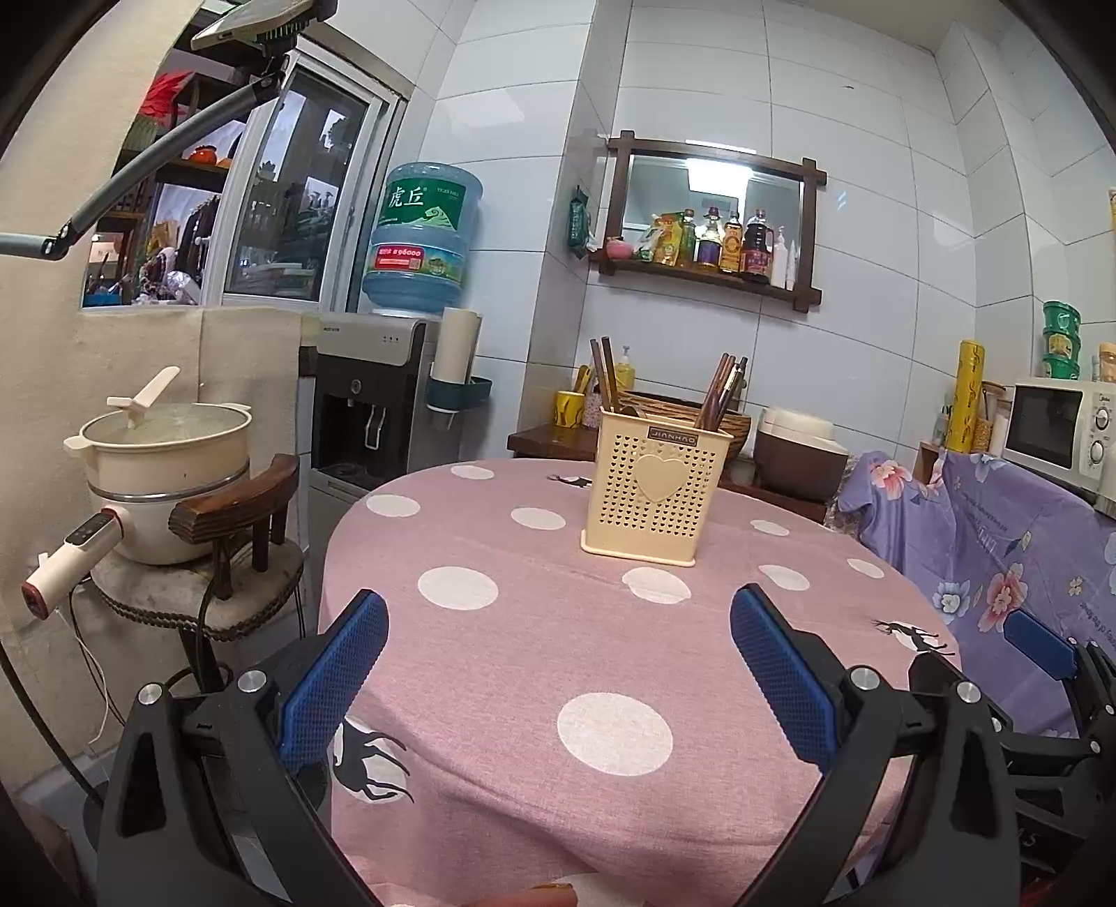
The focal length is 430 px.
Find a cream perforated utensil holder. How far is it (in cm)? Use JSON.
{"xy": [656, 476], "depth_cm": 43.5}
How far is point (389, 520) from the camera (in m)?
0.452
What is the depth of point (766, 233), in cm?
105.3
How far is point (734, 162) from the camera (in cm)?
108.5
